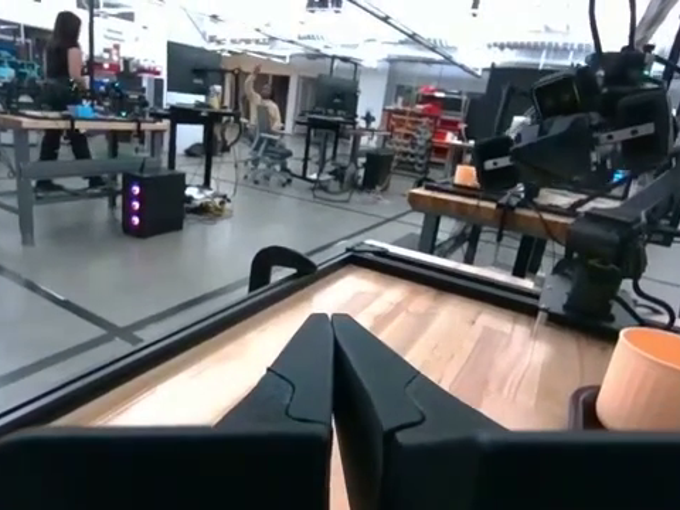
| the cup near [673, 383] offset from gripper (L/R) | right: 0.289 m |
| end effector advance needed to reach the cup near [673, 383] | 0.209 m |
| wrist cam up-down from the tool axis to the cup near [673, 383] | down: 0.159 m |
